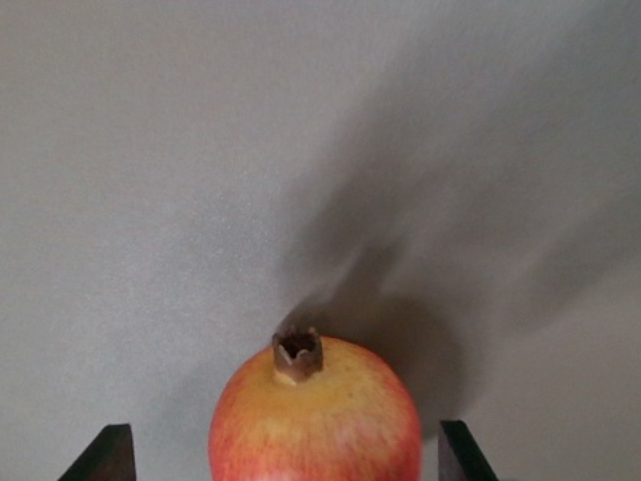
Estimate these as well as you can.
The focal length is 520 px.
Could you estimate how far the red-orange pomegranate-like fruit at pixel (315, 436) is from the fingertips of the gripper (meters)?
About 0.015 meters
